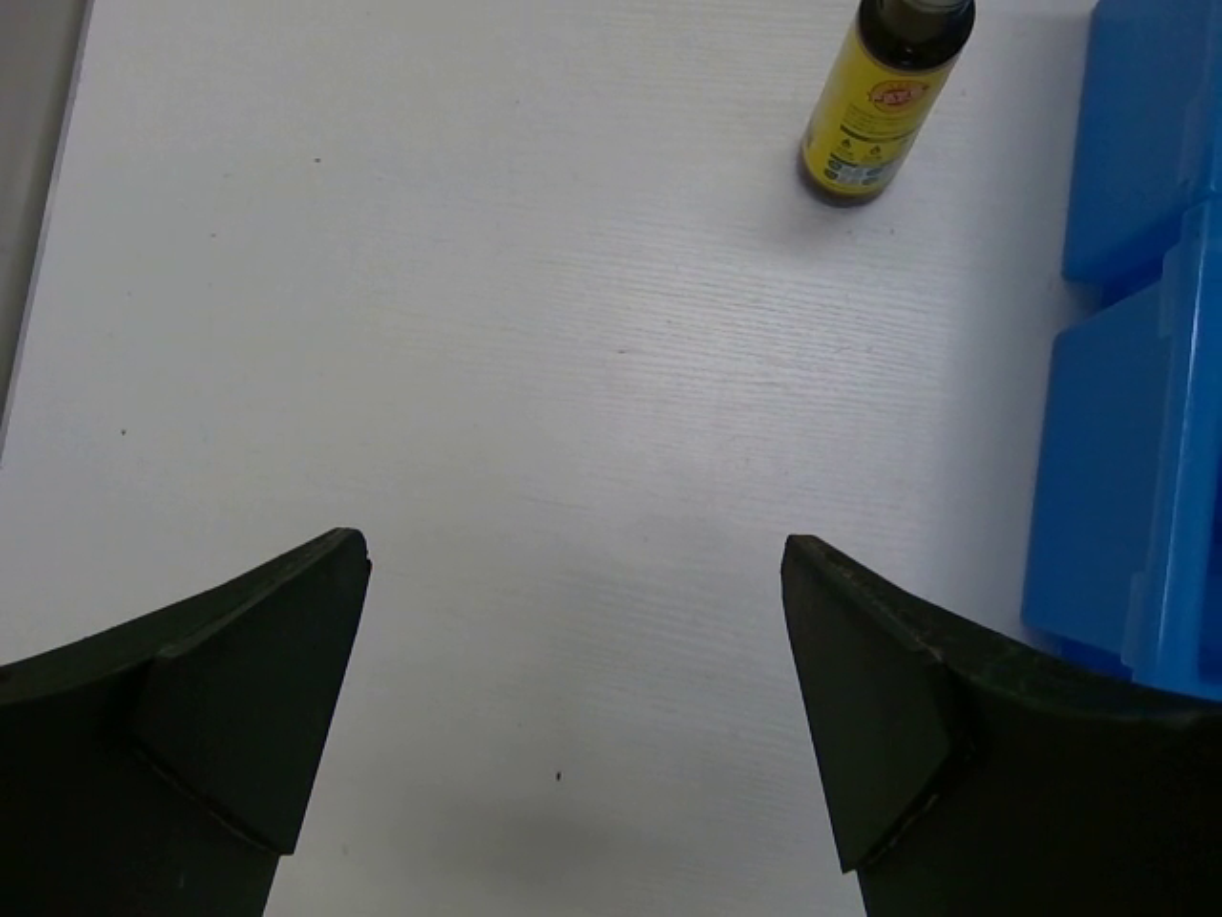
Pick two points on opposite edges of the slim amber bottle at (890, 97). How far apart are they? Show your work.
True size ≈ 3.8 cm
Endpoints: (831, 71), (927, 113)
Size in pixels = √((927 - 831)² + (113 - 71)²) = 105 px
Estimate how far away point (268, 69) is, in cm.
37.6
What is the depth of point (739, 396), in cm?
33.9
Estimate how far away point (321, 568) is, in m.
0.128
